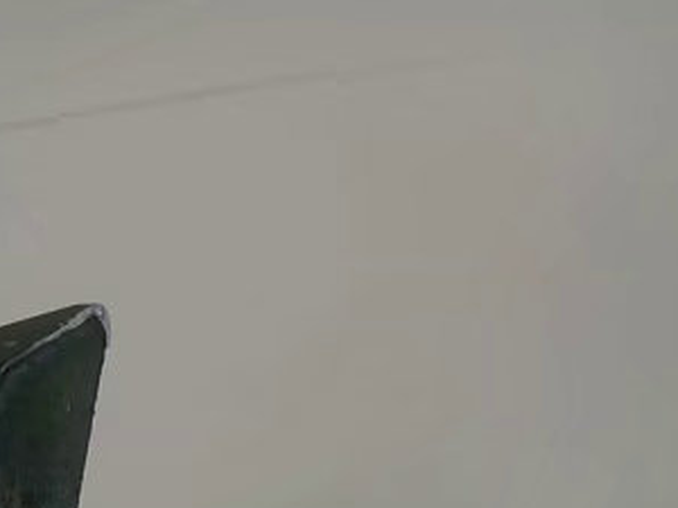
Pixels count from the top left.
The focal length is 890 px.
How far away does the spot at pixel [37, 369] sit from the point where this was shot? Roughly is fine.
Answer: 8 centimeters
How far away does the spot at pixel [46, 371] sit from the point where this was shot? Roughly is fine.
Answer: 8 centimeters
How far away does the spot at pixel [71, 439] sit from the point where this was shot? Roughly is fine.
Answer: 9 centimeters
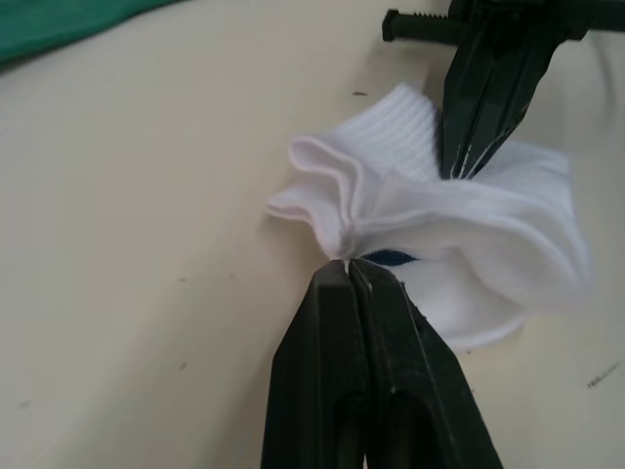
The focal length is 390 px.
How far away does the spot at pixel [409, 223] sit from the point where this was shot? Roughly is fine.
Answer: 11 centimeters
How far away does the spot at pixel [442, 311] sit from the point where this was shot? Roughly is fine.
Answer: 11 centimeters
How far away does the spot at pixel [287, 355] sit from the point where this was shot? Roughly is fine.
Answer: 7 centimeters
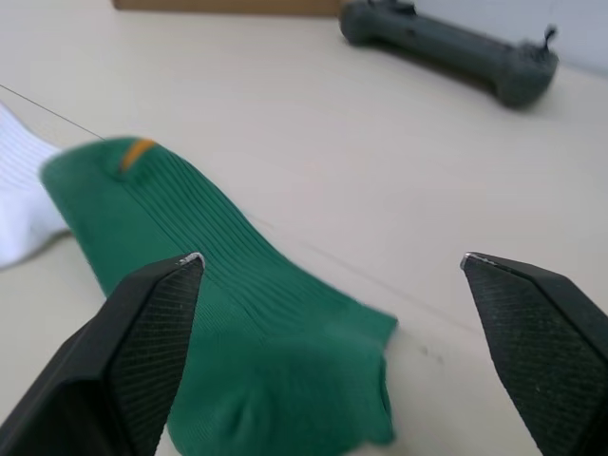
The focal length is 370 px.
How far away does the spot at pixel [167, 247] sit from the point where this was shot? Roughly is fine.
Answer: 18 centimeters
How far away does the spot at pixel [166, 400] sit from the point where this was shot? Roughly is fine.
Answer: 7 centimeters
How far away does the spot at pixel [526, 358] sit from the point where this was shot? Roughly is fine.
Answer: 7 centimeters
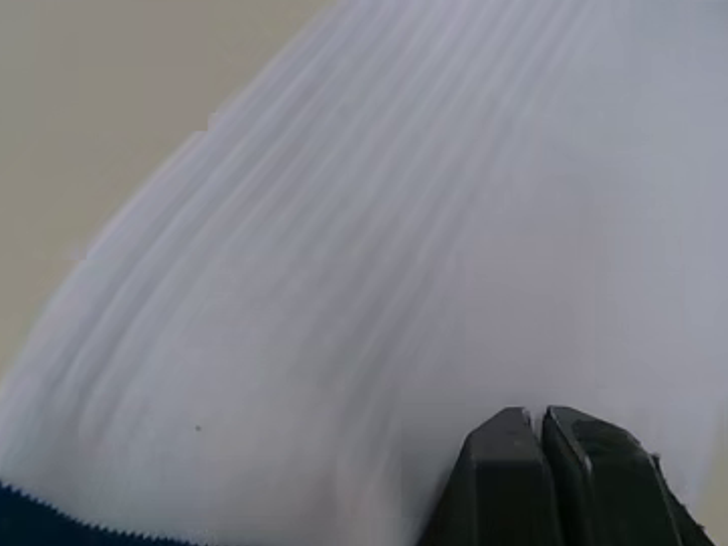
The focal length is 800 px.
How far away does the spot at pixel [355, 196] sit from the point where this was shot? Roughly is fine.
Answer: 11 centimeters
How far away does the spot at pixel [614, 399] sit from the point where this was shot? Roughly is fine.
Answer: 10 centimeters
How far away does the spot at pixel [394, 536] sit from the point where this was shot? Roughly is fine.
Answer: 8 centimeters
